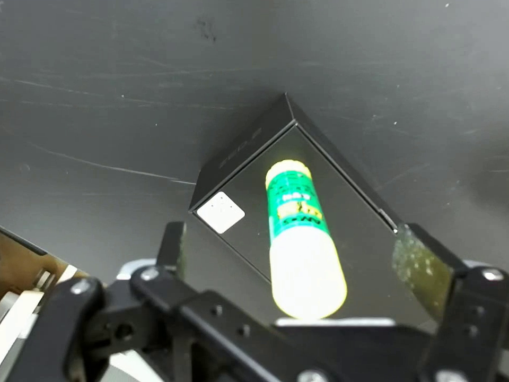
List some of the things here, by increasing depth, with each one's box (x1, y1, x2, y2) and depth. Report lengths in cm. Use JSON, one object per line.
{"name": "green glue stick", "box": [265, 160, 347, 320], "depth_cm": 17.6}
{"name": "black box", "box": [190, 94, 428, 325], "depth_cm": 27.2}

